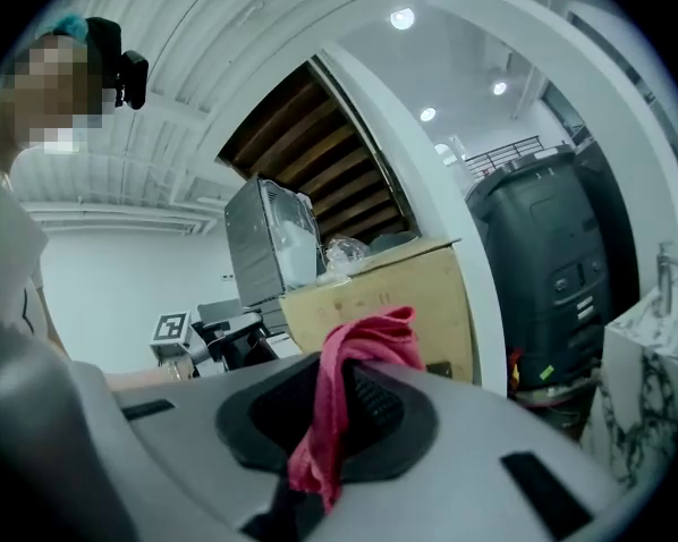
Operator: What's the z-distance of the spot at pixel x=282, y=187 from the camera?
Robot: 1176 mm
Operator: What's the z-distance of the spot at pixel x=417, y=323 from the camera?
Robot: 357 mm
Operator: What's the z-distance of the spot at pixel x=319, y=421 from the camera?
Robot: 90 mm
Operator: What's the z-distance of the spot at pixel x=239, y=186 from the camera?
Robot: 1802 mm
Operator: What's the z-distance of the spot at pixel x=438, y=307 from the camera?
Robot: 337 mm
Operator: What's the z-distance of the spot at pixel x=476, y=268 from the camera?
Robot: 460 mm
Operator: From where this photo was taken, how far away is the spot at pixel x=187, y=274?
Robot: 1932 mm
